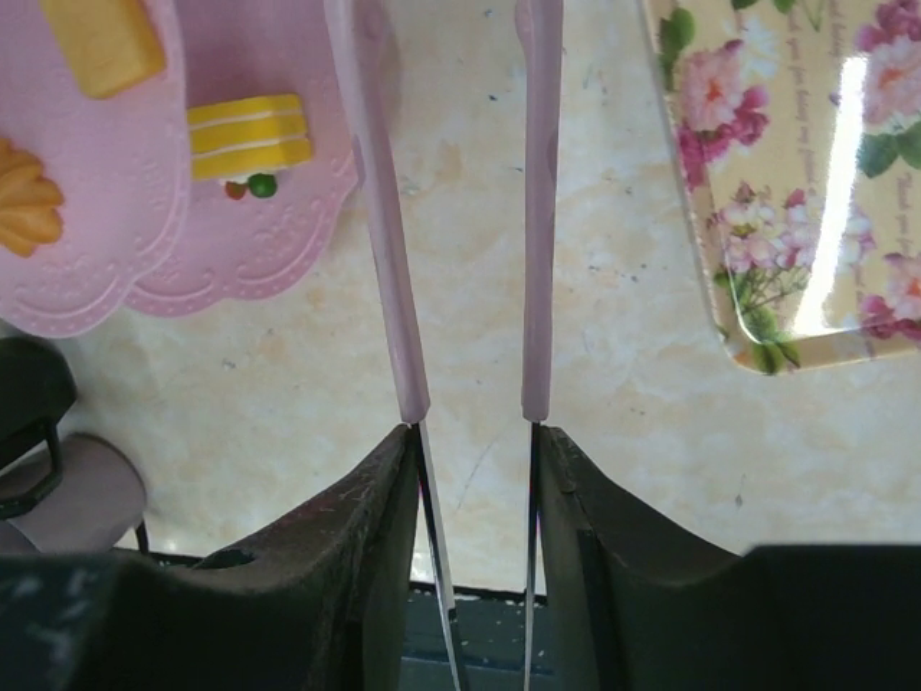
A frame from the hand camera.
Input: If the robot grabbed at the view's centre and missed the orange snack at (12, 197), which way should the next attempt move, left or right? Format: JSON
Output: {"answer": "left"}
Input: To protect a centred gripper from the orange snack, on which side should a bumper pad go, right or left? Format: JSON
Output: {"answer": "left"}
